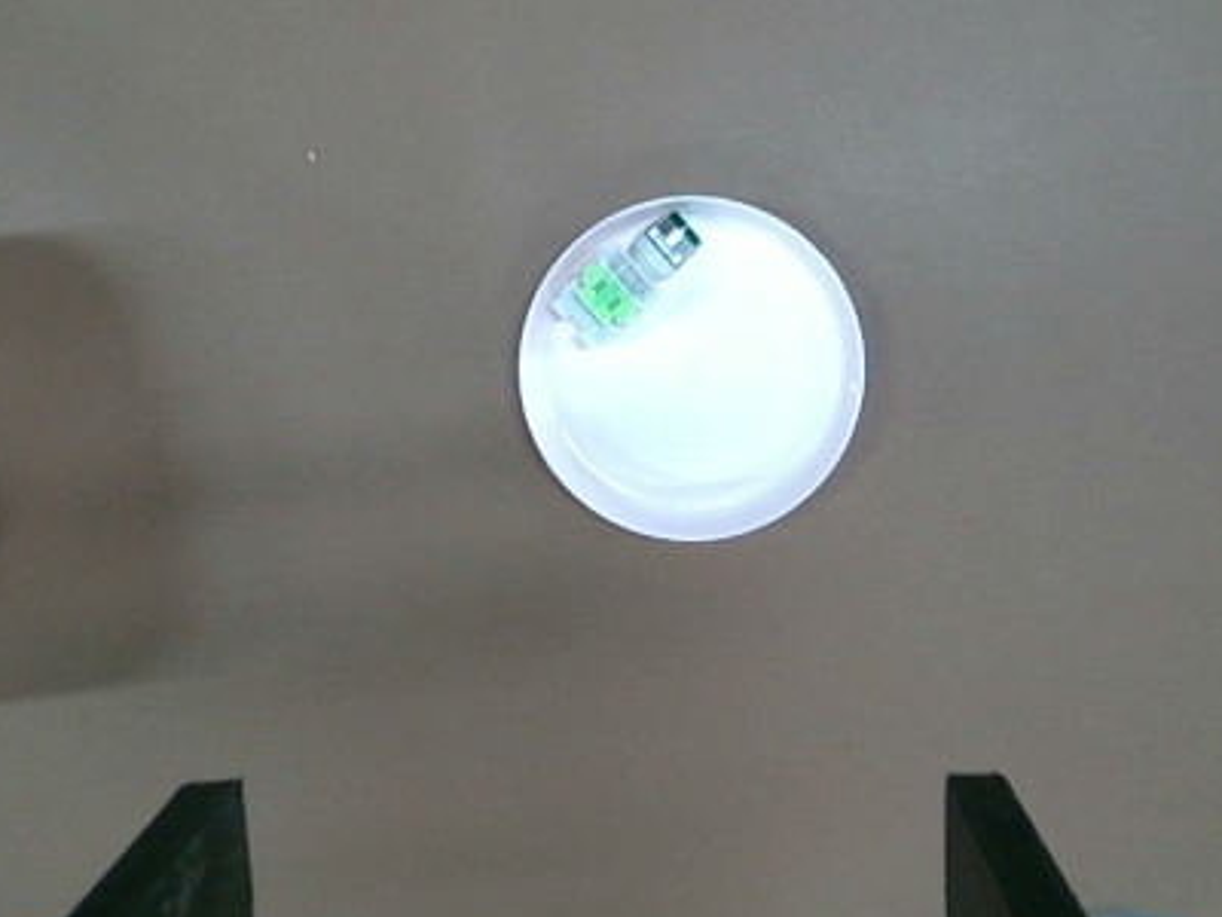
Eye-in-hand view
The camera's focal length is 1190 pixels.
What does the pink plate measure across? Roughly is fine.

around 0.19 m

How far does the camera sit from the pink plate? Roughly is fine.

around 0.65 m

